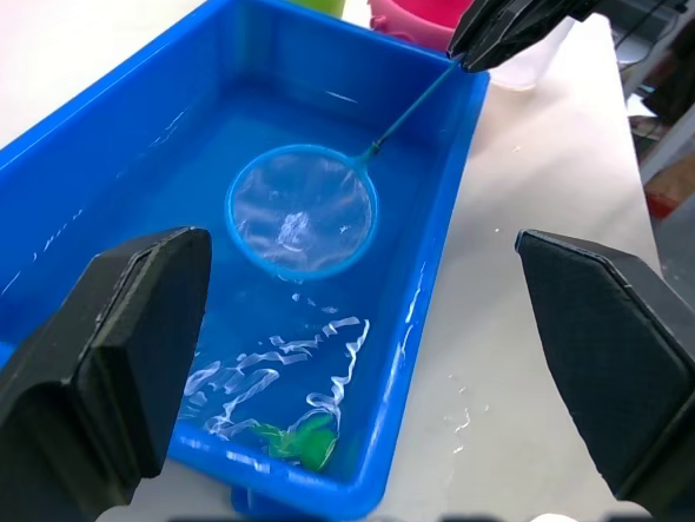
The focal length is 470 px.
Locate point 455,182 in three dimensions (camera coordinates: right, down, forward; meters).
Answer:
(0.056, -0.041, 0.242)

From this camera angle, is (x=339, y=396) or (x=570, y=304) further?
(x=339, y=396)

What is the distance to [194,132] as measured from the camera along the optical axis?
0.316m

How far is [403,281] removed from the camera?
0.217m

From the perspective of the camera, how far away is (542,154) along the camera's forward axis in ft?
1.431

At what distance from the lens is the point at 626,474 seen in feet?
0.223

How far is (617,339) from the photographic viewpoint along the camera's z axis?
0.223 feet

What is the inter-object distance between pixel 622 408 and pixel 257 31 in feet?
1.117

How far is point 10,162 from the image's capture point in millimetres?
191

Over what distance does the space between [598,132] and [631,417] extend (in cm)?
49.5

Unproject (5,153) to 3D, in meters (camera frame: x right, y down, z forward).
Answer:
(-0.146, -0.046, 0.193)

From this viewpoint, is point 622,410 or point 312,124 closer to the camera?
point 622,410

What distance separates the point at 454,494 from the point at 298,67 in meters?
0.302

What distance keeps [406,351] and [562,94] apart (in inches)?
17.97

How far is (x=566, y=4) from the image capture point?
0.228m

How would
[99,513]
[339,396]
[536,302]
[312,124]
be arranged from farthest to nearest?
[312,124] → [339,396] → [536,302] → [99,513]

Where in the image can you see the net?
[302,211]

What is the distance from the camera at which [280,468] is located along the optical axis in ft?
0.473
